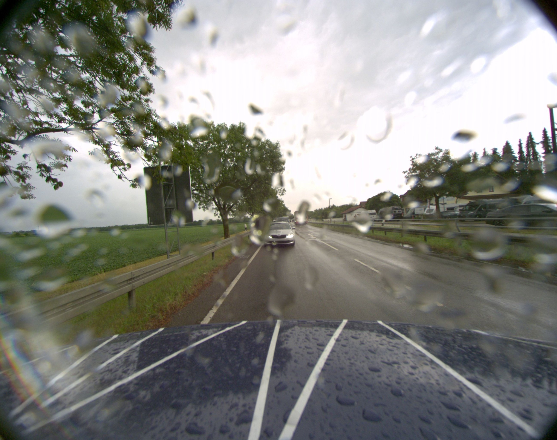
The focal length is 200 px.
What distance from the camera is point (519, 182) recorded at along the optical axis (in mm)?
39942

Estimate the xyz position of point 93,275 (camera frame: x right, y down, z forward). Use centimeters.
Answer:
(-1129, 323, 1185)

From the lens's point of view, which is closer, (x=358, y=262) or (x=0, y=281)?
(x=358, y=262)

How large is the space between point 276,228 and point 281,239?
3532 mm

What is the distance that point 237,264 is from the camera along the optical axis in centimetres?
757

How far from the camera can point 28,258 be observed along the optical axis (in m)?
20.7

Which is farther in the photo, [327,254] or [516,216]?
[516,216]

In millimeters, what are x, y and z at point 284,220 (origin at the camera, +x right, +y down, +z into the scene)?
(722, -198, 26820)

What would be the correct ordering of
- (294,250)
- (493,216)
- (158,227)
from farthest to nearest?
1. (493,216)
2. (294,250)
3. (158,227)

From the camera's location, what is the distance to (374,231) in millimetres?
16342

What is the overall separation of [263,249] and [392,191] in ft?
154

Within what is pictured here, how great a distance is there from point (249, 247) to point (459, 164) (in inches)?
1109

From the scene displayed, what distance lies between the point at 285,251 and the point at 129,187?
7174 millimetres

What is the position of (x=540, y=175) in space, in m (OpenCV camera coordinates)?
(49.15, -8.84, 36.91)

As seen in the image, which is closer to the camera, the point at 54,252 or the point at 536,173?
the point at 54,252

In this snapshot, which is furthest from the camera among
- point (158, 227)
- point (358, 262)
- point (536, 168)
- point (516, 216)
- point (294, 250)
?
point (536, 168)

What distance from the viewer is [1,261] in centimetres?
1955

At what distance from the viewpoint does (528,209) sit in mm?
11900

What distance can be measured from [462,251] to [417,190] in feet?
76.3

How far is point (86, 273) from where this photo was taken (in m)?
12.2

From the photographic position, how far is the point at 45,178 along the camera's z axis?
17.4 feet

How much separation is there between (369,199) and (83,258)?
54.2m

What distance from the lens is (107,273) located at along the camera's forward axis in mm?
12649
